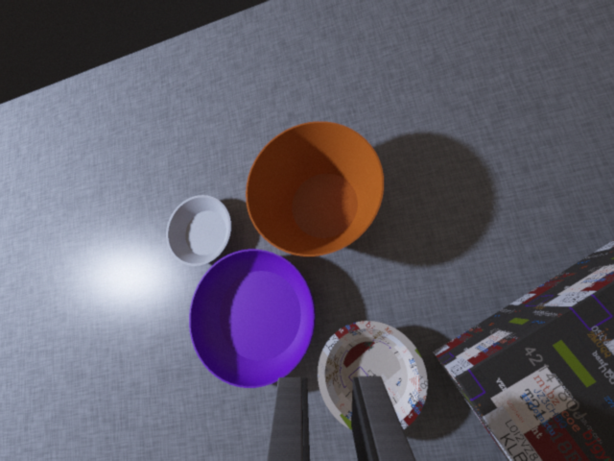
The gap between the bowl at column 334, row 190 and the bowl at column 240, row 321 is 1.2 cm.
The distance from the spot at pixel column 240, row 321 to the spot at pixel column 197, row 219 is 8.9 cm.
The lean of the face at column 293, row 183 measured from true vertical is 26 degrees.
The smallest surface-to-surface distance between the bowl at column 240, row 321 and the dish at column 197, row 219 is 0.7 cm.
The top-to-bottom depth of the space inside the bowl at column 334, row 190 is 4.2 cm.
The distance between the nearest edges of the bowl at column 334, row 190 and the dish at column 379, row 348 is 4.8 cm.
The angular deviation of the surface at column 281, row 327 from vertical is 90 degrees.
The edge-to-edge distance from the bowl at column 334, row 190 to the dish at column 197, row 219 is 3.5 cm.
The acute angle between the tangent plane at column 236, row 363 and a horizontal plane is 37 degrees.
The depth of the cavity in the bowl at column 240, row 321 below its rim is 1.9 cm.
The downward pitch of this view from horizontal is 72 degrees.
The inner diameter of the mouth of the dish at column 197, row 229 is 5.2 cm.
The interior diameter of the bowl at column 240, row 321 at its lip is 8.7 cm.
